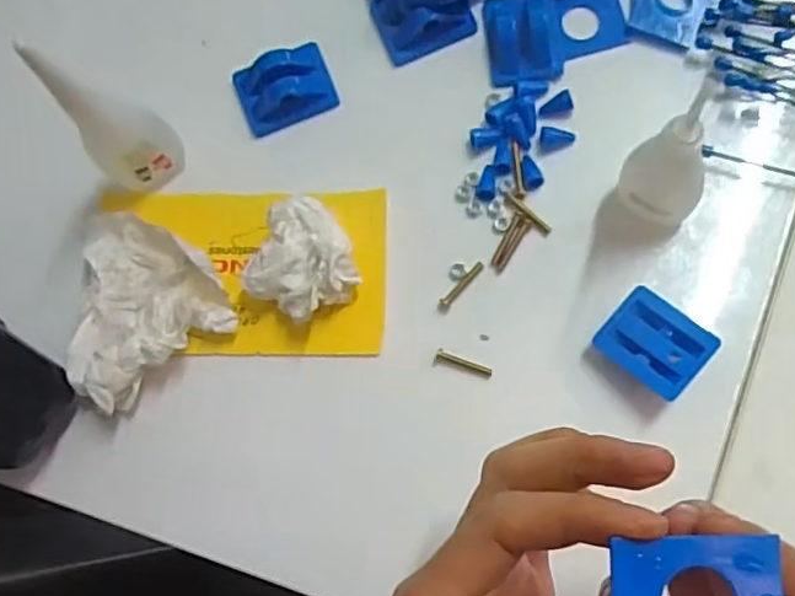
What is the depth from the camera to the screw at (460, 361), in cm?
31.4
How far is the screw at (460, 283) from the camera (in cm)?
31.8
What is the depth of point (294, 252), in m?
0.295
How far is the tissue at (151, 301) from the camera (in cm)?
31.0
